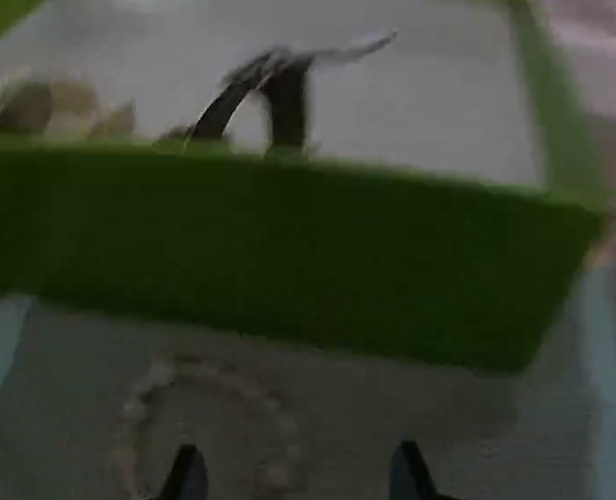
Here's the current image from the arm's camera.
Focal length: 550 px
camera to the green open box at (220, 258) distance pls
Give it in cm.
Its depth is about 14.2 cm.
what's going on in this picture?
it's a dim, blurry view of an open green box with a dark object and some tan things in it, next to a ring of pale beads on a greyish surface, with two dark gripper tips at the bottom edge.
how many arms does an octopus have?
eight arms
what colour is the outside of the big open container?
it's dark green.
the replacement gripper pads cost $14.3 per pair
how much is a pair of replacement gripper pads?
a pair costs $14.3.
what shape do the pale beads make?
they make a rough ring.
